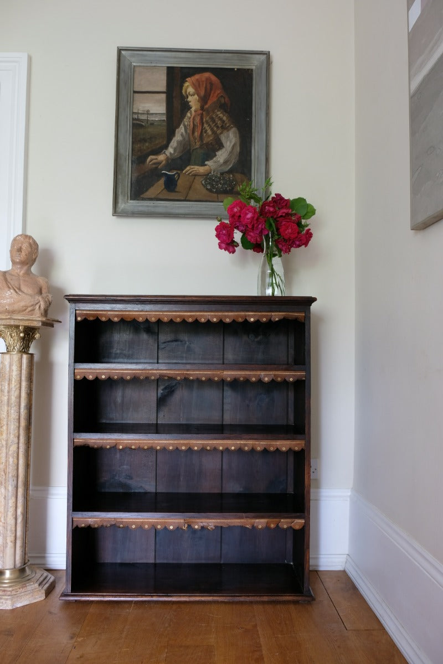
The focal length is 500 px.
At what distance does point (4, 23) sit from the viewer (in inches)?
94.4

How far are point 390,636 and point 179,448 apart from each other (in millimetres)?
977

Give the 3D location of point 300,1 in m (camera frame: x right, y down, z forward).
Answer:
(0.39, -1.61, 2.43)

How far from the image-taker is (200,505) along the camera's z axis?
2.05 meters

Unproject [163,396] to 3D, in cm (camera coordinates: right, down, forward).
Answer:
(-26, 29, 226)

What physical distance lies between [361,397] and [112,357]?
1140 millimetres

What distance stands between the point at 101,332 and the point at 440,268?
1.45 m

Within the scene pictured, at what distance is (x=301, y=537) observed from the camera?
2010mm

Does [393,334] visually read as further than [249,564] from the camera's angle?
No

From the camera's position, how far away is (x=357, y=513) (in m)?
2.20

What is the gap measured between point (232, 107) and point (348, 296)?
3.50 feet

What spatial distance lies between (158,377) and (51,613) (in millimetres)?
961

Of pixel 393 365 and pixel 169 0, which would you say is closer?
pixel 393 365

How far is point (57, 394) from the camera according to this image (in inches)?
92.4

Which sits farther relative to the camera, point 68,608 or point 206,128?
point 206,128

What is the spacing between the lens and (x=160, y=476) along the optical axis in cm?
225

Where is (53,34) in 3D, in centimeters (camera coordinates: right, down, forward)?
(-81, -143, 239)

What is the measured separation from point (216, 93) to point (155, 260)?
861 millimetres

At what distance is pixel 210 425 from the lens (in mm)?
2213

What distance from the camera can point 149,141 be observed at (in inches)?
93.5

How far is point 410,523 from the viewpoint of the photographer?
1656mm
